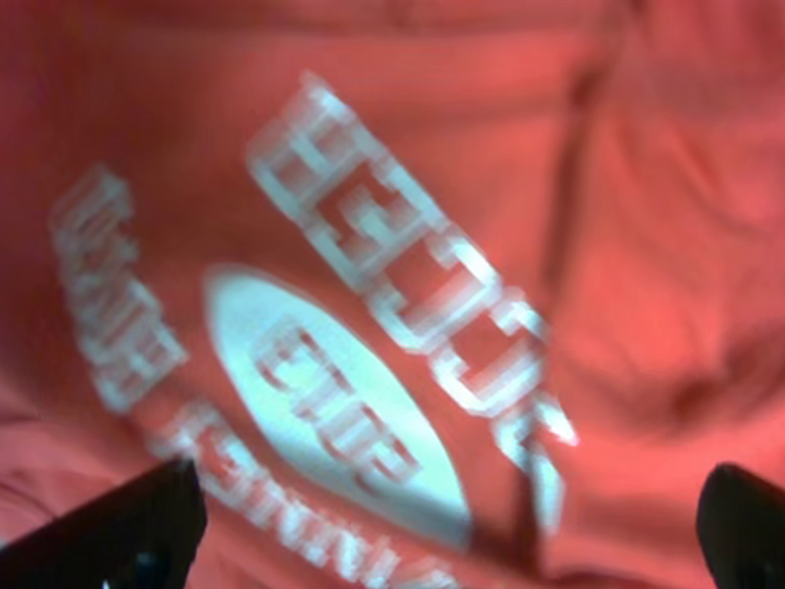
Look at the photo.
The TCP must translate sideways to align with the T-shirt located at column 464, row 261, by 0.5cm to the right.
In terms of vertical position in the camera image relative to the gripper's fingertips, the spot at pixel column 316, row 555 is further down.
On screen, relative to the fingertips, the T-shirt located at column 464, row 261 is higher.
